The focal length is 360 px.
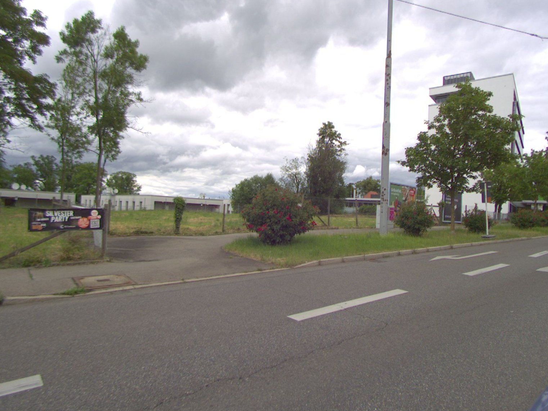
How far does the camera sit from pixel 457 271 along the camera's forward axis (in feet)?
29.9

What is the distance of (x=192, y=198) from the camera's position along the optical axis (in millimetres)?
58191

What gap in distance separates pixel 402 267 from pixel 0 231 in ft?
43.7

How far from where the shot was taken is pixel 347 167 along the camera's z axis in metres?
58.8

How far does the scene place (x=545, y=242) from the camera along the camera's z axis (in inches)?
717

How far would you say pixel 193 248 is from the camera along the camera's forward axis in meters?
11.5

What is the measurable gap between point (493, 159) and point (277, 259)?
1763 cm

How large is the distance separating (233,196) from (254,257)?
4112 cm

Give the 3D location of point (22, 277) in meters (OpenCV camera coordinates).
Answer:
(-4.71, 1.30, 6.75)

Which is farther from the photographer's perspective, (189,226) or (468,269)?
(189,226)

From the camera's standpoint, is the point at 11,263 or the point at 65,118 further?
the point at 65,118

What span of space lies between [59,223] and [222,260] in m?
3.90

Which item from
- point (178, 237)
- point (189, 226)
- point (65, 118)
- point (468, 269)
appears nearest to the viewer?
point (468, 269)

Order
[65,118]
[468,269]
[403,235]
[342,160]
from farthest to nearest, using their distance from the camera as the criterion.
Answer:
1. [342,160]
2. [65,118]
3. [403,235]
4. [468,269]

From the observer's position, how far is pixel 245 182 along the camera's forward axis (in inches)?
2005

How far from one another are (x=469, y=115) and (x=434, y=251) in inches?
380

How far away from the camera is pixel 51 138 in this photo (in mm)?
31778

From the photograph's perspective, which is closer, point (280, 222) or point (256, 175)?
point (280, 222)

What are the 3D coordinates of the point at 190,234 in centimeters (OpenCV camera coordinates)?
(-361, 122, 1545)

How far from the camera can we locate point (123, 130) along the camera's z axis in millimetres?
29855

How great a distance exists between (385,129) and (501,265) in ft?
27.0

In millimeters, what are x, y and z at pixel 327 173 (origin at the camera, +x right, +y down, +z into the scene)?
(7884, -4460, 52104)

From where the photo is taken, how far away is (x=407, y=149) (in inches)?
895
